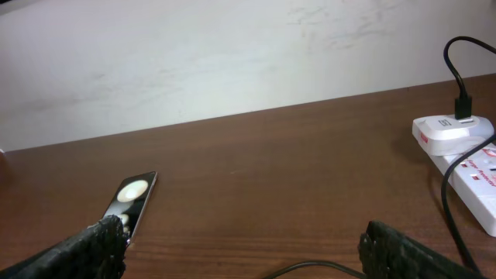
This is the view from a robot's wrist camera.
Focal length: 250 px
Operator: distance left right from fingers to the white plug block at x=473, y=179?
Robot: 9.6 in right
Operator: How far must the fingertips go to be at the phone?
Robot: roughly 15.3 in
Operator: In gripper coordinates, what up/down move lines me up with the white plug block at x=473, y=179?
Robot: 3.2 in down
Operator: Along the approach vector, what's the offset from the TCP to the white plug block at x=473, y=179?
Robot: roughly 6.2 in
